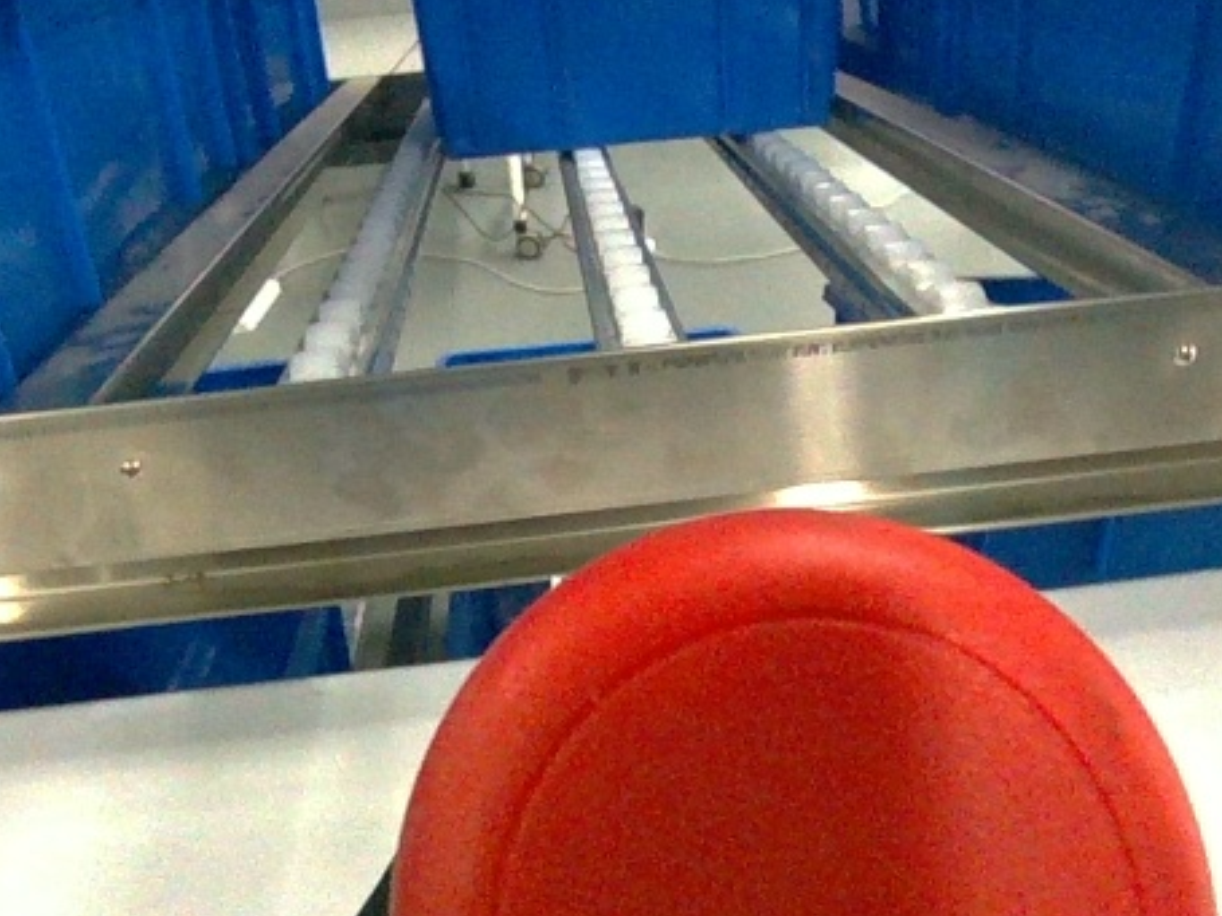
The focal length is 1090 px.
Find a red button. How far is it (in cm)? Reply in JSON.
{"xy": [804, 801], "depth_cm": 6.6}
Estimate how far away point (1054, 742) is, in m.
0.067
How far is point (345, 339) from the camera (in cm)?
51.3
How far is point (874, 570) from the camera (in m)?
0.069
